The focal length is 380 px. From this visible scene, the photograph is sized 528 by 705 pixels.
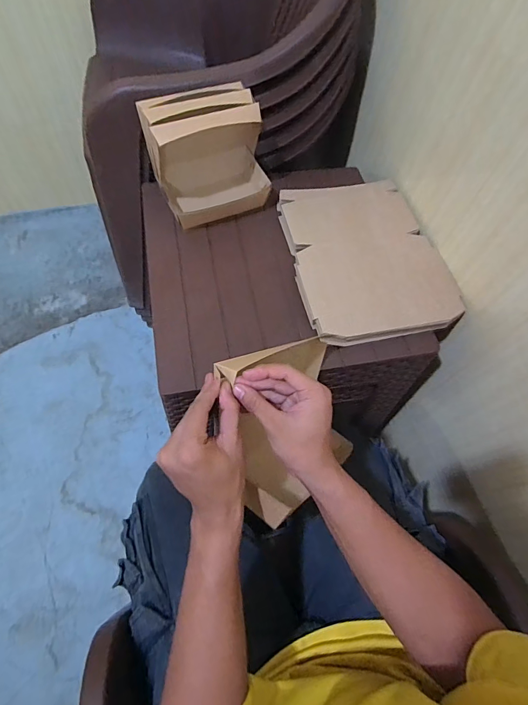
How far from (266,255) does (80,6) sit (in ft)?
3.098

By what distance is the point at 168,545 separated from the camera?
0.546 meters

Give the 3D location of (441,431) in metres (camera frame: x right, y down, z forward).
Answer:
(0.356, 0.158, 0.766)

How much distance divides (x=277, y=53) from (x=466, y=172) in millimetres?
369

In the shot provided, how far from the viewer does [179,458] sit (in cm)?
34.5

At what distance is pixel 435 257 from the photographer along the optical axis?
26.30 inches

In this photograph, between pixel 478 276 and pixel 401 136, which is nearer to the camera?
pixel 478 276

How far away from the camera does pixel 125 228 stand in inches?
33.13

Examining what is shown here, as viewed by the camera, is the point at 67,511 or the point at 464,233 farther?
the point at 67,511

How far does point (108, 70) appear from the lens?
98.2cm

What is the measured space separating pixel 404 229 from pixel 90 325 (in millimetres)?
1021

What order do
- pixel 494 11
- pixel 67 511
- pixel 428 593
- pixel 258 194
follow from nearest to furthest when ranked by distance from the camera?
pixel 428 593, pixel 494 11, pixel 258 194, pixel 67 511

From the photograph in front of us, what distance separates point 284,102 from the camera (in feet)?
2.315

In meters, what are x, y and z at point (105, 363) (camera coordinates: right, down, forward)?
(-0.503, 0.035, 1.207)

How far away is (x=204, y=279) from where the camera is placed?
0.646 meters

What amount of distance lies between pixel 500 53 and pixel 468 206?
19.1cm

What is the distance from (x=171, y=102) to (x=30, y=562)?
3.479 feet

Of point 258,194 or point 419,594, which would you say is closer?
point 419,594

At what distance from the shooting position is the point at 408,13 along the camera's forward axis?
65.5 cm

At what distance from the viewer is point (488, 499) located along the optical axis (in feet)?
2.206

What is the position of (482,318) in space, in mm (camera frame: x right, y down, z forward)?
(349, -54, 609)

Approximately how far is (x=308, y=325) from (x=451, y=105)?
1.335 feet

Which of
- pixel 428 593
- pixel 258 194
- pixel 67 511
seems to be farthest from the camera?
pixel 67 511
